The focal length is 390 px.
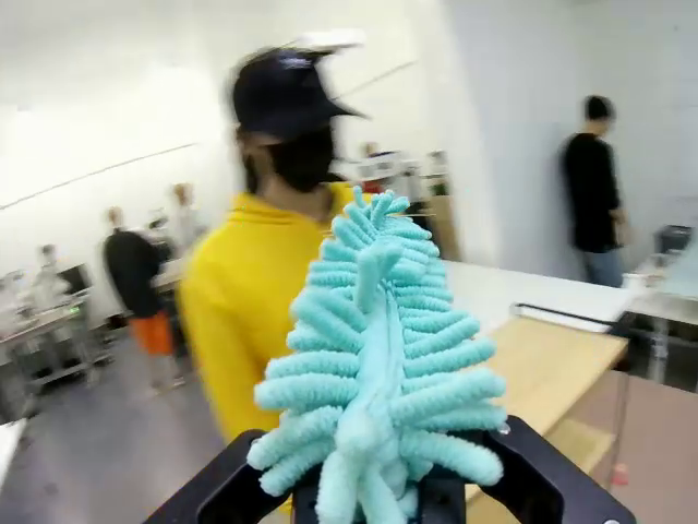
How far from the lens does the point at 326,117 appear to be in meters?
0.534

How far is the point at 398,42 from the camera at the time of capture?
3540mm

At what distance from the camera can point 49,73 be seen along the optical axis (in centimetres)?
428.8

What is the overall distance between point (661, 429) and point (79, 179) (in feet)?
22.827

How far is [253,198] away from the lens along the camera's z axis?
24.56 inches

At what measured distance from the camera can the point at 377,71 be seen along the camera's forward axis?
3951 millimetres

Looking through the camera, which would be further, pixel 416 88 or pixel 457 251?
pixel 416 88

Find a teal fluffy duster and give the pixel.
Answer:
(376, 361)

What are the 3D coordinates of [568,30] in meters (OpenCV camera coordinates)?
(1.597, -1.901, 2.237)

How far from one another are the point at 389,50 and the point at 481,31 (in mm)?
2265

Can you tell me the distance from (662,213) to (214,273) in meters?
3.385

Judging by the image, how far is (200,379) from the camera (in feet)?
11.420

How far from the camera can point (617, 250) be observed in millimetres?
2054

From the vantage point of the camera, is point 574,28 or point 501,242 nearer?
point 501,242

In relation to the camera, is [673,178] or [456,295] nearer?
[456,295]

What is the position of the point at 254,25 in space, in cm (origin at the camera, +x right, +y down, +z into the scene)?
(-186.7, -466.7, 596.1)

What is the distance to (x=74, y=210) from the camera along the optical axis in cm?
504.4

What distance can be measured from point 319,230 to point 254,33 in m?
7.177
